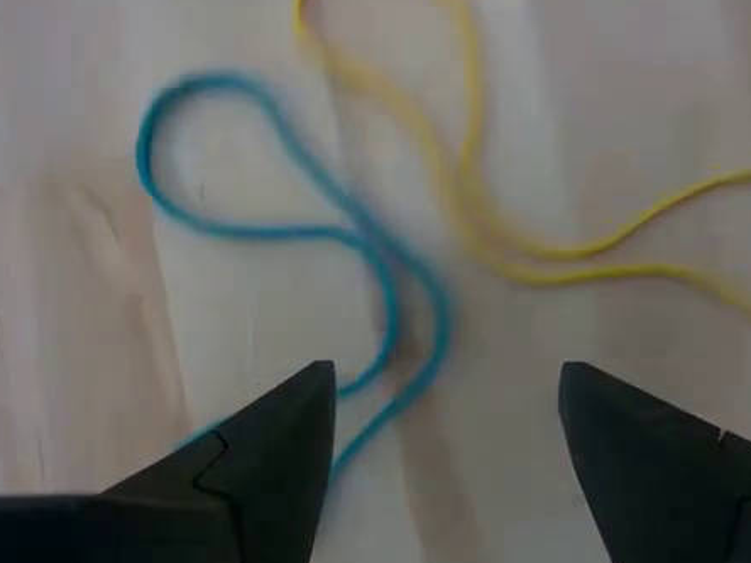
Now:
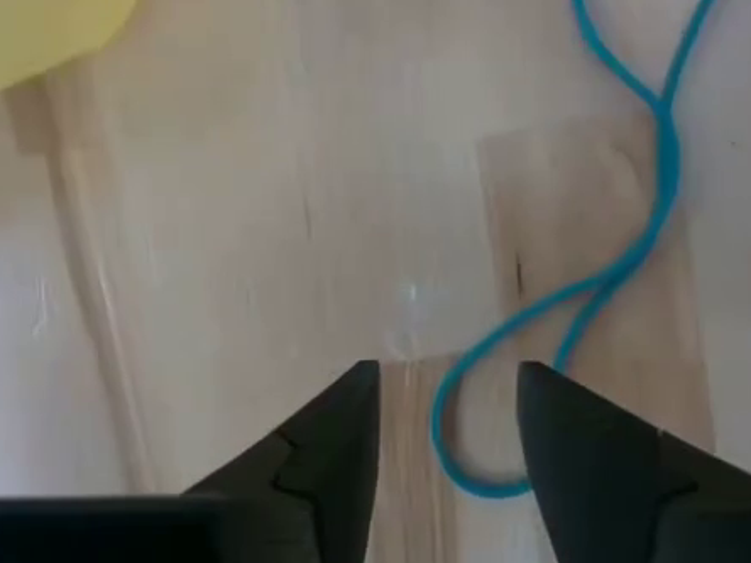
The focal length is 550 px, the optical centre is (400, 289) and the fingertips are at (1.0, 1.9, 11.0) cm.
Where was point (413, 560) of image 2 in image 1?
out of view
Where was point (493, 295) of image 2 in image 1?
out of view
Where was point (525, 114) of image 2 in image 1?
[4, 166]
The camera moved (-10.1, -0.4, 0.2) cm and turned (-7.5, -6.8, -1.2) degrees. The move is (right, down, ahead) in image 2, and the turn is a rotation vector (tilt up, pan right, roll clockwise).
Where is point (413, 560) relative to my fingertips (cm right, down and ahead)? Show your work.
In image 1: out of view, so can't triangulate
Depth by eye ≈ 13.5 cm
Right of the camera = (x − centre x) × depth ÷ focal length = (413 − 400) × 13.5 ÷ 550 = 0.3 cm
Down from the camera = (y − centre y) × depth ÷ focal length = (560 − 289) × 13.5 ÷ 550 = 6.7 cm
Offset = (right, down, depth) − fingertips = (0.3, 6.7, 13.5) − (1.0, 1.9, 11.0) = (-0.7, 4.8, 2.5) cm
Would closing now pinch that exact spot? no
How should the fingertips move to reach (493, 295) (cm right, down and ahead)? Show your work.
In image 1: out of view, so can't triangulate
Depth by eye ≈ 12.7 cm
Right of the camera = (x − centre x) × depth ÷ focal length = (493 − 400) × 12.7 ÷ 550 = 2.1 cm
Down from the camera = (y − centre y) × depth ÷ focal length = (295 − 289) × 12.7 ÷ 550 = 0.1 cm
Offset = (right, down, depth) − fingertips = (2.1, 0.1, 12.7) − (1.0, 1.9, 11.0) = (1.1, -1.8, 1.7) cm
Would closing now pinch that exact spot? no
